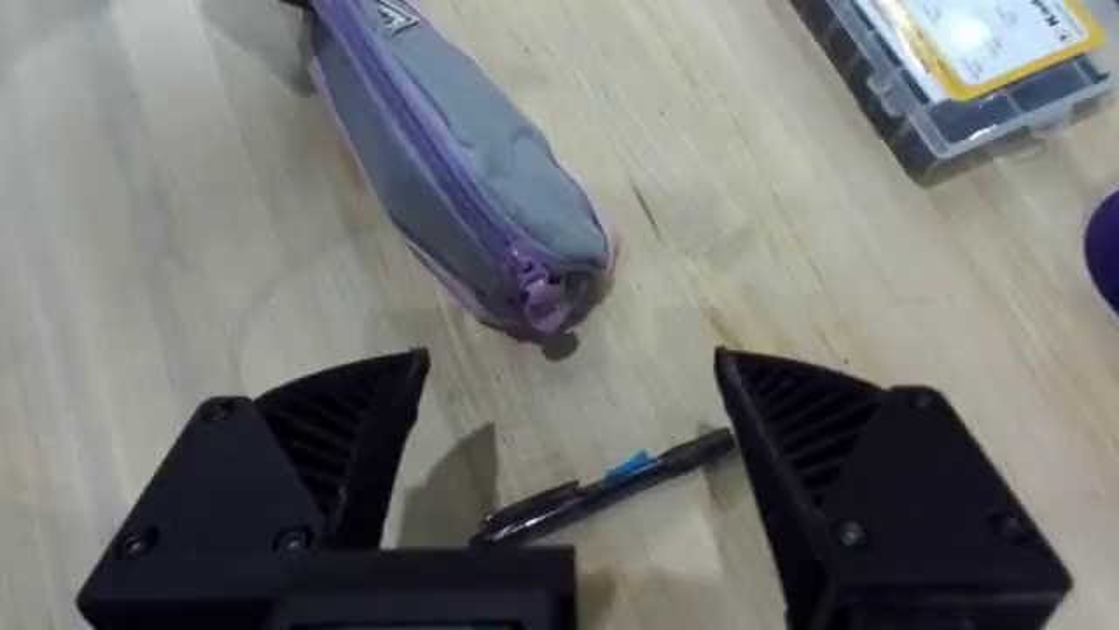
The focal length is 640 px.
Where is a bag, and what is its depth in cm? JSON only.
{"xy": [495, 217], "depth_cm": 24.2}
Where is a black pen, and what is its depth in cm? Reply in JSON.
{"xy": [565, 504], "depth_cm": 28.7}
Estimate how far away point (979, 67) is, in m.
0.320
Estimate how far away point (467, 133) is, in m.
0.251
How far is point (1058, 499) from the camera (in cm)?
29.1
